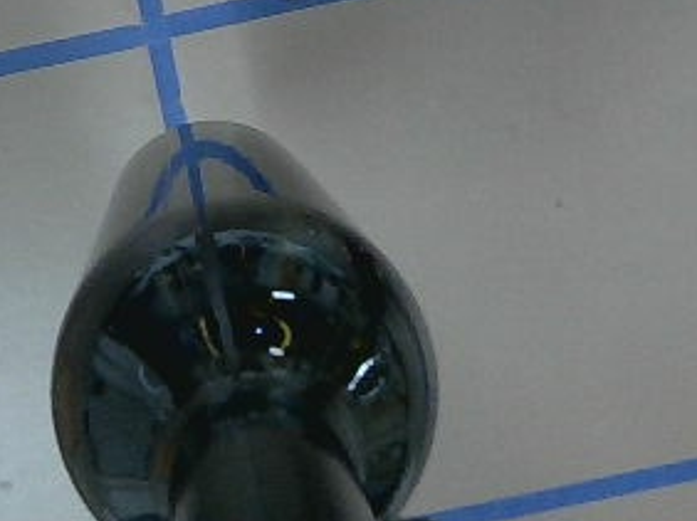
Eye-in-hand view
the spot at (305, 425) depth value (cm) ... 17.2
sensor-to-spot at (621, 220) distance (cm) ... 50.9
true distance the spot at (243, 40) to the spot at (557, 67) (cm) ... 13.2
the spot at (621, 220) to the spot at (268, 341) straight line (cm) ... 34.3
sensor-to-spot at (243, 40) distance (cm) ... 47.1
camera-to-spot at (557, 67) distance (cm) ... 49.0
